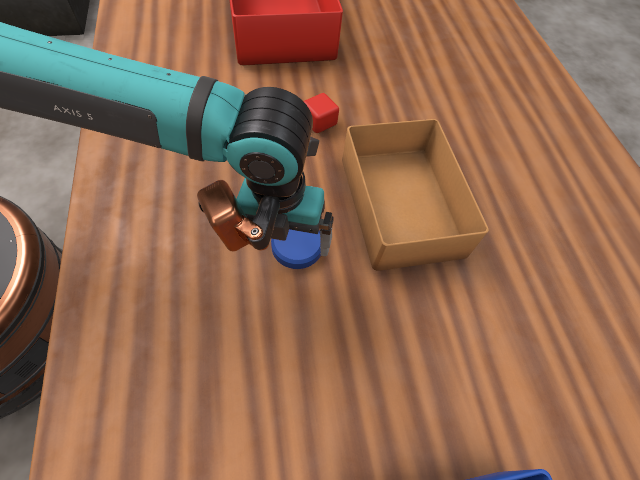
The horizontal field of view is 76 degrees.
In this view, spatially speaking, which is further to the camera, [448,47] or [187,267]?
[448,47]

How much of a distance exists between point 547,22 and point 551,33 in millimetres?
119

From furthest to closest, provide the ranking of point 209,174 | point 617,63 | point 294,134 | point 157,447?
point 617,63, point 209,174, point 157,447, point 294,134

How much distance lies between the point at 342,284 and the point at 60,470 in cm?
46.1

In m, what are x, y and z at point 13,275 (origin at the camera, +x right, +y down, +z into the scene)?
(-0.776, 0.090, 1.036)

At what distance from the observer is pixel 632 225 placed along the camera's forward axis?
31.29 inches

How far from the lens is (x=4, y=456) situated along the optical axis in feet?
3.958

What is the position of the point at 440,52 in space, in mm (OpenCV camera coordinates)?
(306, -477, 1040)

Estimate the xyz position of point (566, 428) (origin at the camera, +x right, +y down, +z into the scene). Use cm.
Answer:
(35.7, 27.3, 59.3)

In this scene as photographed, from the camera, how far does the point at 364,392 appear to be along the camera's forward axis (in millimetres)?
600

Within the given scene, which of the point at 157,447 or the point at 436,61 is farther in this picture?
the point at 436,61

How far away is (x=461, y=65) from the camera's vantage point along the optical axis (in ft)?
3.341

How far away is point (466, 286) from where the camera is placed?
2.301 ft

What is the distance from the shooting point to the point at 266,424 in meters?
0.569

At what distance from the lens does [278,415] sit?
57.6 centimetres

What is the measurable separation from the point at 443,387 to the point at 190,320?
39.9 cm

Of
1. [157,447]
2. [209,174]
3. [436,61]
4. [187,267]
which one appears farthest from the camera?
[436,61]

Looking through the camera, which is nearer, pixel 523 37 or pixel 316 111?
pixel 316 111

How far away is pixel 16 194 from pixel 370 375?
1739mm

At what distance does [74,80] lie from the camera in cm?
38.8

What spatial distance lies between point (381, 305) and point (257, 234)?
297mm

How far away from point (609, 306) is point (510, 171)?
31.1 cm

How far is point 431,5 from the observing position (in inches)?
45.30
